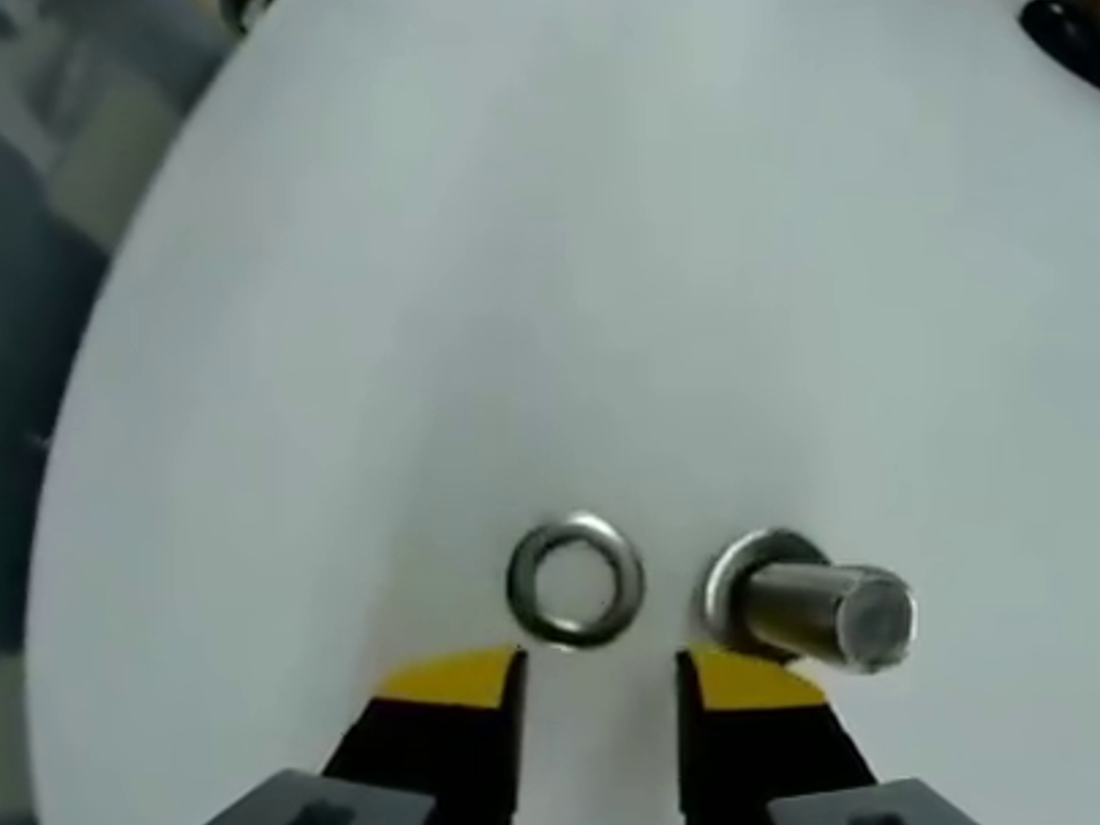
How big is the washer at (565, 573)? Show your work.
Real size ~ 3.5 cm
Endpoints: (526, 535), (623, 631)
Size in pixels = sqrt((623 - 526)**2 + (631 - 535)**2) = 136 px
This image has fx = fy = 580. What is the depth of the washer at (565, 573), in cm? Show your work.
Distance = focal length * real size / size in pixels = 580 * 3.5 / 136 = 14.9 cm
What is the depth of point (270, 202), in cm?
17.2
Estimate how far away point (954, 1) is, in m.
0.219
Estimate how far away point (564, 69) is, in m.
0.187
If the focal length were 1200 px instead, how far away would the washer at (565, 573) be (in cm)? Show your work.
Distance = focal length * real size / size in pixels = 1200 * 3.5 / 136 = 30.9 cm
